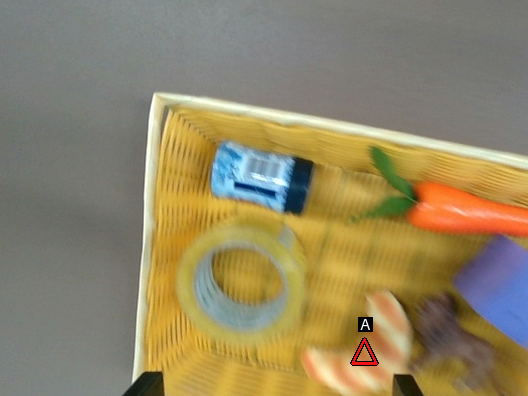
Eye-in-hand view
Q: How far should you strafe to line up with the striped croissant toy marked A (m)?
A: right by 0.066 meters
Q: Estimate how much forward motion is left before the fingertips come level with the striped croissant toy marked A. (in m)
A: 0.191 meters
